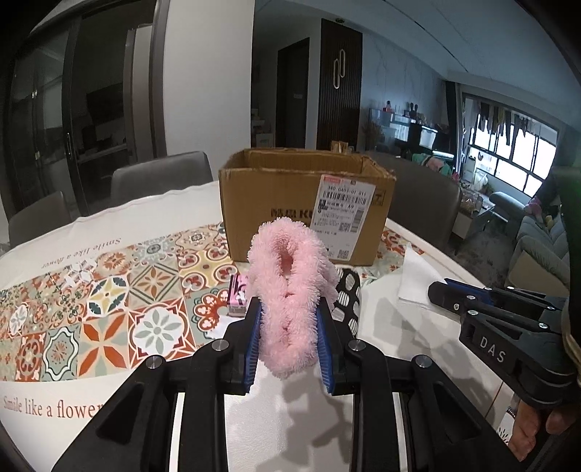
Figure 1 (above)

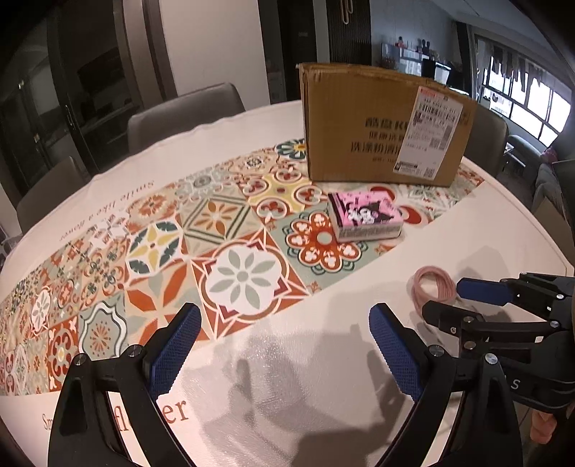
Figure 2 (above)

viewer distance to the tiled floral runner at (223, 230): 24.6cm
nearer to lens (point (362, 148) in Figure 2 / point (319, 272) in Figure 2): Point (319, 272) in Figure 2
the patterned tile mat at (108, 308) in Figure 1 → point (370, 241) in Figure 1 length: 40.9cm
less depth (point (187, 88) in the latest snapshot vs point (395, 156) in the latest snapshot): Point (395, 156) in the latest snapshot
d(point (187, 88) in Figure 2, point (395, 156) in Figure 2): 132.4cm
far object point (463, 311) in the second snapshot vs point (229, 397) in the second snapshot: Point (229, 397) in the second snapshot
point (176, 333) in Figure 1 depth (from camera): 23.0cm
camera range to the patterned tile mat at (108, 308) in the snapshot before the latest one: 24.4cm
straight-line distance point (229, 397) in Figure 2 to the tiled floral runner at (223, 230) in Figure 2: 17.4cm
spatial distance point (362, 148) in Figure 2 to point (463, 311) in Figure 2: 21.3cm
